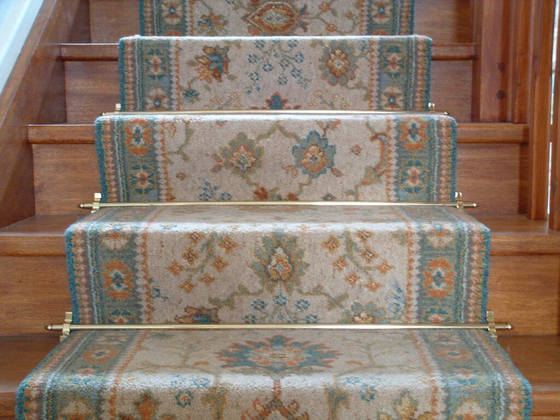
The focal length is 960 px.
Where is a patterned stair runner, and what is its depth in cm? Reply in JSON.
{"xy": [278, 266], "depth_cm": 157.2}
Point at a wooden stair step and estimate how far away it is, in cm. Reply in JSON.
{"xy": [464, 133], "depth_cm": 177.4}
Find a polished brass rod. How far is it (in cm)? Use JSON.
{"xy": [266, 326], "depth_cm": 157.1}
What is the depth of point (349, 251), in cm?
156.9
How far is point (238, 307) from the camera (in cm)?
157.7
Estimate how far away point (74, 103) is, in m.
2.004
